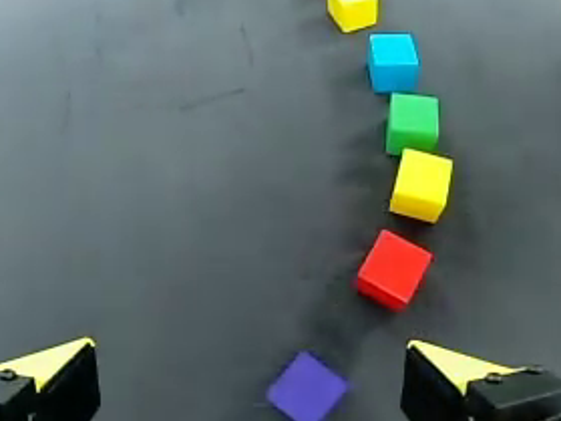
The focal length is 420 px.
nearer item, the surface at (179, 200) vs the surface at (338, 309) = surface at (338, 309)
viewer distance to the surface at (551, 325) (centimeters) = 21.4
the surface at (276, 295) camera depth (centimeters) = 24.7
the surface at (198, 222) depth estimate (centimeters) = 27.1
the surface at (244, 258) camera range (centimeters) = 25.8
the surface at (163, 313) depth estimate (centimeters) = 25.0
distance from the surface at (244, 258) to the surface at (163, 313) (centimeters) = 6.1
